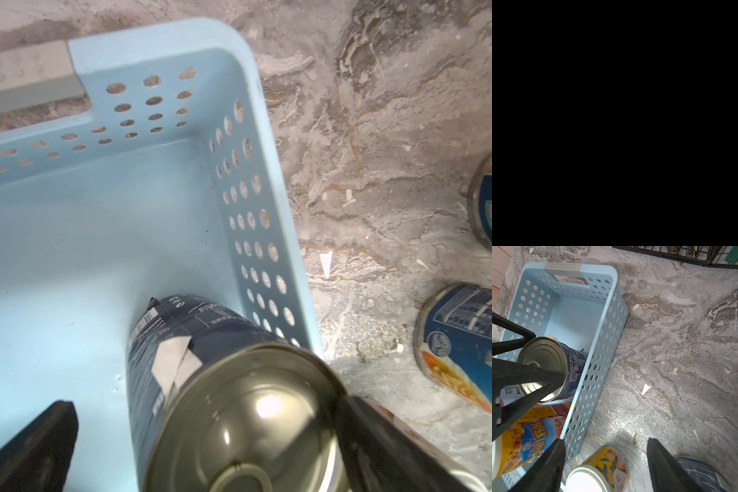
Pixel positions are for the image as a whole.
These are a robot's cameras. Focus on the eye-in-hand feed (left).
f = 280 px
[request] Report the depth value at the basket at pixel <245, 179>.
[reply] about 13.3 centimeters
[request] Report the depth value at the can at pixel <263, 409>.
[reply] about 8.6 centimeters
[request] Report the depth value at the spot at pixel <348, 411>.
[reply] about 8.9 centimeters
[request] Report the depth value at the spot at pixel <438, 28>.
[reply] about 23.0 centimeters
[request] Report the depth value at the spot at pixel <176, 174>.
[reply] about 17.7 centimeters
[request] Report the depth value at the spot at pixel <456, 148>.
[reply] about 24.3 centimeters
